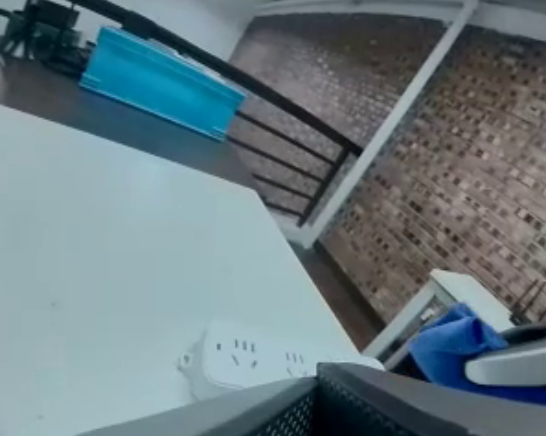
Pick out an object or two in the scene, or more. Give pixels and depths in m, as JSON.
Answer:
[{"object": "power strip", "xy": [245, 354], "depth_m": 0.180}, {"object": "cloth", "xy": [458, 350], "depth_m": 0.188}]

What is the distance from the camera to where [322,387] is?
0.095 meters

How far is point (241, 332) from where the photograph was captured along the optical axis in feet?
0.637

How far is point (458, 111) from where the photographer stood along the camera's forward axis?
5.195 ft

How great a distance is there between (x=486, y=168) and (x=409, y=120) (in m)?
0.728

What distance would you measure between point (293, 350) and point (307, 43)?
393.6 cm

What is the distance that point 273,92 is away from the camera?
1.670 meters

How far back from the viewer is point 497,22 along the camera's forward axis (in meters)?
1.393

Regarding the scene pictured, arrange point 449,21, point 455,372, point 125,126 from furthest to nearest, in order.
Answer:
1. point 449,21
2. point 125,126
3. point 455,372

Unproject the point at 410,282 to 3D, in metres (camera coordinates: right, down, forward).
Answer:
(0.898, 0.425, 1.650)

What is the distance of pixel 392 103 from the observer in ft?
6.865

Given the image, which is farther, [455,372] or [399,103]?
[399,103]

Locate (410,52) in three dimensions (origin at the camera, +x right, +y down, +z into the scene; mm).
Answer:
(1159, -1456, 2017)

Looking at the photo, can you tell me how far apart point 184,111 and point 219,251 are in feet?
1.685

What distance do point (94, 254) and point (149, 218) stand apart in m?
0.093

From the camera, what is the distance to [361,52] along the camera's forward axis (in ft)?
8.181

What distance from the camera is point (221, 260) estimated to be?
1.024 ft

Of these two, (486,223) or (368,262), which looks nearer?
(486,223)
